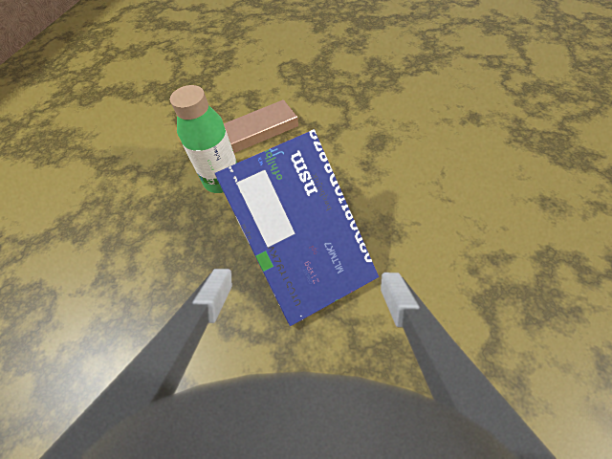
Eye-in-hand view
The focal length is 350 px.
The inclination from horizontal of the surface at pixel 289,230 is 39°.
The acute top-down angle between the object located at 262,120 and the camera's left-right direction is 28°.
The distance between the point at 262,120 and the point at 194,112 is 12.8cm.
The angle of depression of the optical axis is 57°.
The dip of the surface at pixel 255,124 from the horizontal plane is 0°.
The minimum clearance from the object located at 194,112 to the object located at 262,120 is 1.5cm.
